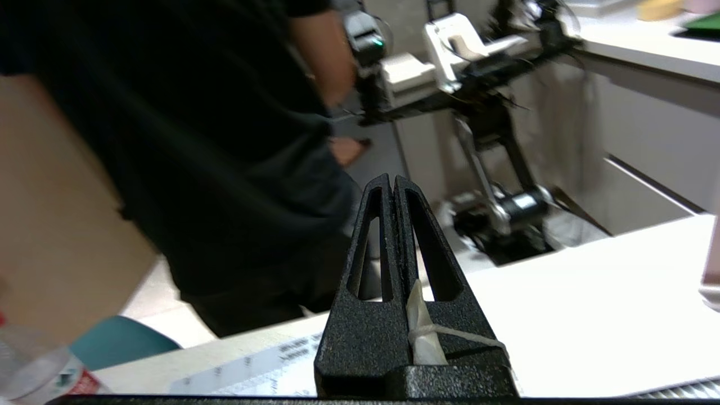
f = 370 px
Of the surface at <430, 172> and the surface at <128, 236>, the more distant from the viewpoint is the surface at <128, 236>.
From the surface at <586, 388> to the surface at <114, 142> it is 23.1in.
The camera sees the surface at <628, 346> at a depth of 13.9in.
